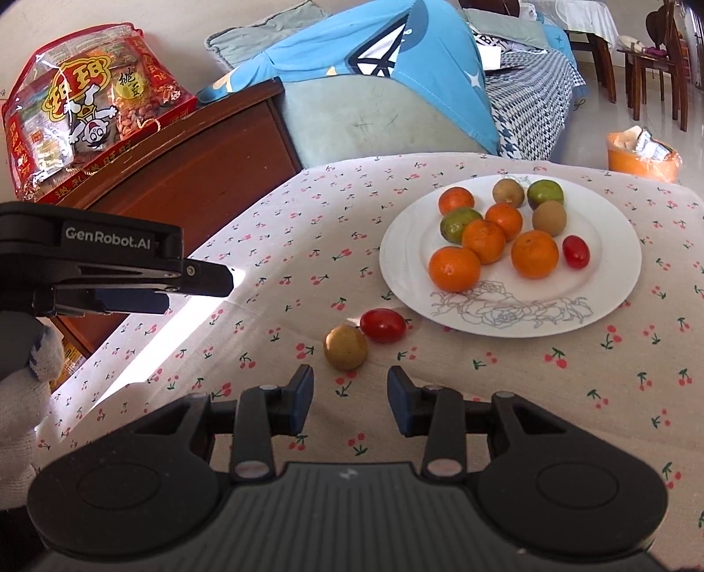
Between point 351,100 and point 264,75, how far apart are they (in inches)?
7.14

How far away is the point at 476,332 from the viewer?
167 millimetres

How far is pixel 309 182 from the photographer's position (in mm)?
462

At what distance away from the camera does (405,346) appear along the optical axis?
0.195 metres

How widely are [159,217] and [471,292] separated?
380 mm

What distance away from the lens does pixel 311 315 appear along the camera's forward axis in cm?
24.4

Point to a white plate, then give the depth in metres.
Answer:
[616, 273], 0.158 metres

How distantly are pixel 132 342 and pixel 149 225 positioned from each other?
26.4cm

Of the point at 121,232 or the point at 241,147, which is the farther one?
the point at 241,147

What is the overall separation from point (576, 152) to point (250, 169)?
4.098ft

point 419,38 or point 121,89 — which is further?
point 121,89

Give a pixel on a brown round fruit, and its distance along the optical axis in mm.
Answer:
[346, 347], 186 mm

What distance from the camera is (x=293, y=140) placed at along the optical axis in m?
0.510

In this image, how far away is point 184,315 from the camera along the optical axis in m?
0.303

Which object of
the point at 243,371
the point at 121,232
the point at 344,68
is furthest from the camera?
the point at 344,68

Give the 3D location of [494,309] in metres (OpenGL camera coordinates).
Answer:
(0.086, -0.008, -0.179)

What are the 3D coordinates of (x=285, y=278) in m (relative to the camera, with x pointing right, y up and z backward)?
(-0.055, 0.015, -0.290)

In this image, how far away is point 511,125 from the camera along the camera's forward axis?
43.6cm

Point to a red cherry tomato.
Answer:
(383,324)

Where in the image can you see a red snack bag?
(88, 105)

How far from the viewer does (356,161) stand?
45.7 cm
